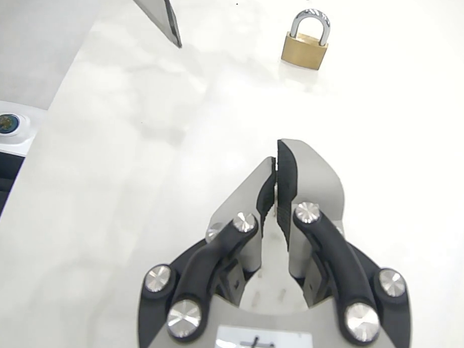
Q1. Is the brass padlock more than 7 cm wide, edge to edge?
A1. nope

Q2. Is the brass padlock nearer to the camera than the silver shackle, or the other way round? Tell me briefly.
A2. The silver shackle is in front.

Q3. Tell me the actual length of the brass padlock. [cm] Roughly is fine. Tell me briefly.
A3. It comes to about 6 cm.

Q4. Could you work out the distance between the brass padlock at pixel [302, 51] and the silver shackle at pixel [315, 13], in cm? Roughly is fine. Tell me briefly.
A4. Estimated: 4 cm.

